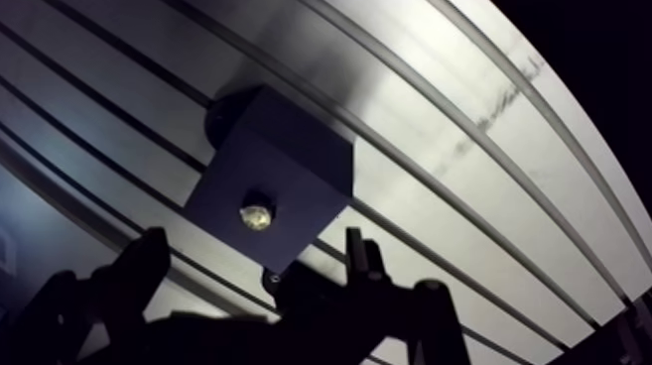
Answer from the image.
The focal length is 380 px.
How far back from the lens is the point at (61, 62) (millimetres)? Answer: Approximately 242 millimetres.
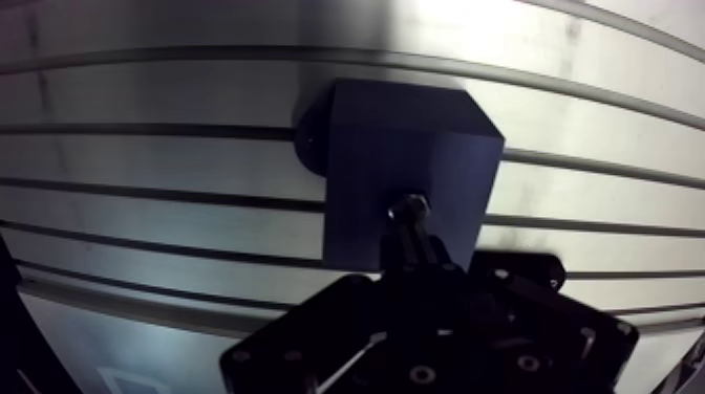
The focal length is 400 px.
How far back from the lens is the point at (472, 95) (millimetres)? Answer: Approximately 218 millimetres.
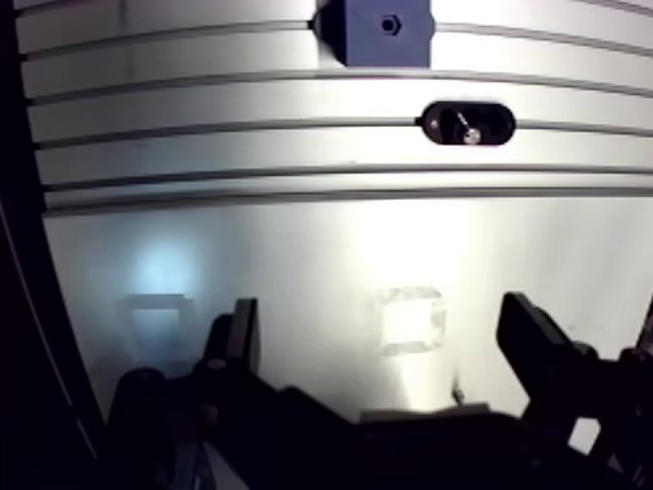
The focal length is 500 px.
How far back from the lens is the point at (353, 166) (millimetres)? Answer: Approximately 519 millimetres.
